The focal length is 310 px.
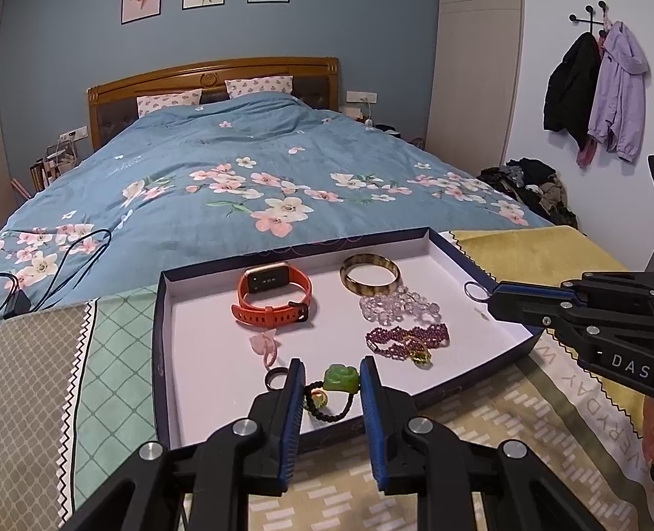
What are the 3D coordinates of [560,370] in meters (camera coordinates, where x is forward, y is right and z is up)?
(0.216, 0.214, -0.091)

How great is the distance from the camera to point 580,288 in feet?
0.464

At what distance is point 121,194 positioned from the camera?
0.710m

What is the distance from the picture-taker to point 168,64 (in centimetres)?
163.2

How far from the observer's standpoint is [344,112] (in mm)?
2227

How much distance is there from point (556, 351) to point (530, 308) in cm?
15.4

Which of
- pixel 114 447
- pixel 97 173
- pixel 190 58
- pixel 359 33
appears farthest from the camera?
pixel 359 33

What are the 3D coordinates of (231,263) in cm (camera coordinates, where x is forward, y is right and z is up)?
(28.8, -9.0, 0.3)

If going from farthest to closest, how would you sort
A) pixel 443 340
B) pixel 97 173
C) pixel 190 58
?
1. pixel 190 58
2. pixel 97 173
3. pixel 443 340

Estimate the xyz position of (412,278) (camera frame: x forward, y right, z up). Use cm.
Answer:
(32.1, 8.9, -1.3)

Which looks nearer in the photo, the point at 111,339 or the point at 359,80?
the point at 111,339

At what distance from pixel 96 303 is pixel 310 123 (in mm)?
1601

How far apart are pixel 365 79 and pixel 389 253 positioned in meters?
2.298

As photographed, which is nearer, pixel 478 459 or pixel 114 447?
pixel 478 459

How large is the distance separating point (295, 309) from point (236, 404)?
0.297ft

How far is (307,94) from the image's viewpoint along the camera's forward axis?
1.947 meters

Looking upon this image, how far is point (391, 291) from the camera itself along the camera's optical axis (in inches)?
11.68

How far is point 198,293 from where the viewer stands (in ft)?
0.923

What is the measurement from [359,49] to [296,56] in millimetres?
498

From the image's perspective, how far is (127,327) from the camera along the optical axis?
24.0 cm

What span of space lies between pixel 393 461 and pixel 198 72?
2287 millimetres

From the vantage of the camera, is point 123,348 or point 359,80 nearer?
point 123,348

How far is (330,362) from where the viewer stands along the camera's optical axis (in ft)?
0.744
